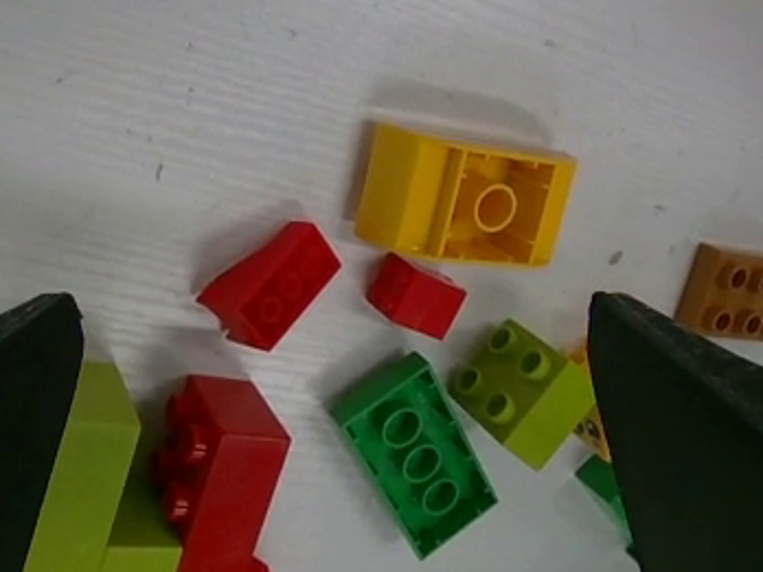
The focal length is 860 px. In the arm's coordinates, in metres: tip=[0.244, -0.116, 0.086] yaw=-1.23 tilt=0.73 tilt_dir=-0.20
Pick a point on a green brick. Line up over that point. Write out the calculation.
Green brick: at (395, 419)
Spot straight below the gripper: (208, 204)
Offset right in the image ≈ 0.052 m
Offset up in the image ≈ -0.072 m
Image right, in the arm's axes = (cos(yaw), sin(yaw)) = (cos(-1.23), sin(-1.23)) = (0.334, -0.942)
Image up, in the arm's axes = (-sin(yaw), cos(yaw)) = (0.942, 0.334)
Move = offset right × image right + offset up × image up = 0.052 × (0.334, -0.942) + (-0.072) × (0.942, 0.334) = (-0.050, -0.073) m
Goal = tip + move = (0.244, -0.116) + (-0.050, -0.073) = (0.194, -0.189) m
Length of the move = √((-0.050)² + (-0.073)²) = 0.088 m
Lined up before moving (within 0.02 m)? 0.088 ≥ 0.02, so no
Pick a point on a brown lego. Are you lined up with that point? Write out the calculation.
Brown lego: at (742, 294)
Spot straight below the gripper: (208, 204)
Offset right in the image ≈ 0.188 m
Offset up in the image ≈ -0.054 m
Image right, in the arm's axes = (cos(yaw), sin(yaw)) = (cos(-1.23), sin(-1.23)) = (0.334, -0.942)
Image up, in the arm's axes = (-sin(yaw), cos(yaw)) = (0.942, 0.334)
Move = offset right × image right + offset up × image up = 0.188 × (0.334, -0.942) + (-0.054) × (0.942, 0.334) = (0.012, -0.195) m
Goal = tip + move = (0.244, -0.116) + (0.012, -0.195) = (0.256, -0.311) m
Length of the move = √(0.012² + (-0.195)²) = 0.195 m
Lined up (within 0.02 m)? 0.195 ≥ 0.02, so no
